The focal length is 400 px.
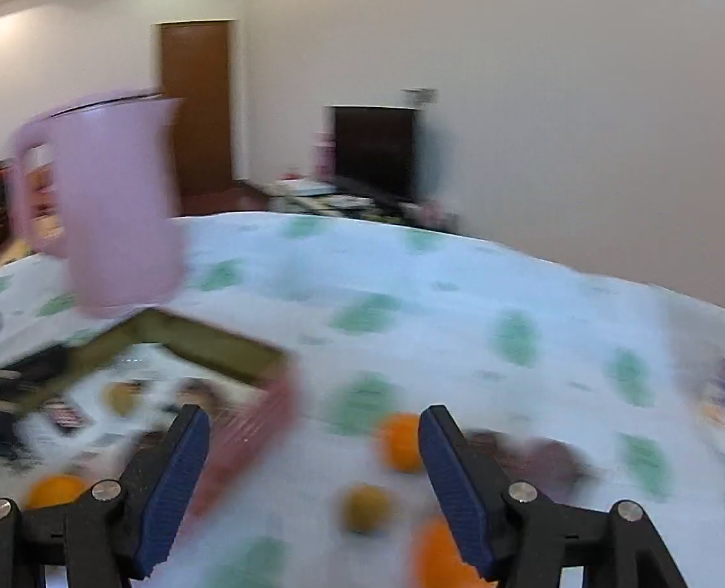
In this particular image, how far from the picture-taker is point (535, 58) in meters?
1.183

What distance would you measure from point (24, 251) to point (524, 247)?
7.266 ft

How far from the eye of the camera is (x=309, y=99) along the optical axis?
263.5 centimetres

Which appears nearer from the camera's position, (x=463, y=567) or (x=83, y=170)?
(x=463, y=567)

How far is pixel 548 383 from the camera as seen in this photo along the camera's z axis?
0.986ft

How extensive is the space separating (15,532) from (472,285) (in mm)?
385

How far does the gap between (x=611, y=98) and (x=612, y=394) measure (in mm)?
1180

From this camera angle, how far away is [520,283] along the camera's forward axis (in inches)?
14.61

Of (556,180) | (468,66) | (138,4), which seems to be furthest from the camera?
(138,4)

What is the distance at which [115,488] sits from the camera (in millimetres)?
63

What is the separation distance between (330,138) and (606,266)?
5.524ft

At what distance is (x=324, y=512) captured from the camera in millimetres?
189

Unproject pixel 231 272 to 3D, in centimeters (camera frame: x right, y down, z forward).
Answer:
(-14.8, -2.6, 43.1)

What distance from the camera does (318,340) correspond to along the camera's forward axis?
1.118ft

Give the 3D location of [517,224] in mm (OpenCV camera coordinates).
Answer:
(617, -273, 1476)

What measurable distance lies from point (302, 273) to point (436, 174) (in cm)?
153.7

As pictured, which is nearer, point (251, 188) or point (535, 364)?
point (535, 364)

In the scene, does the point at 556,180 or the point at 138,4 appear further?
the point at 138,4

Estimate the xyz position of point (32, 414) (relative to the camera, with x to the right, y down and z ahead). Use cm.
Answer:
(-23.2, 8.6, 20.0)

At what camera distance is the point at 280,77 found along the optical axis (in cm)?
294.6

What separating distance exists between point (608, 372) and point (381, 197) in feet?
5.664

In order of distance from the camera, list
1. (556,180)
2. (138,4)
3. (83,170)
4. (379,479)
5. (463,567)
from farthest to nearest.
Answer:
(138,4), (556,180), (83,170), (379,479), (463,567)

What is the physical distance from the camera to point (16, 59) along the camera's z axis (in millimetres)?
2310
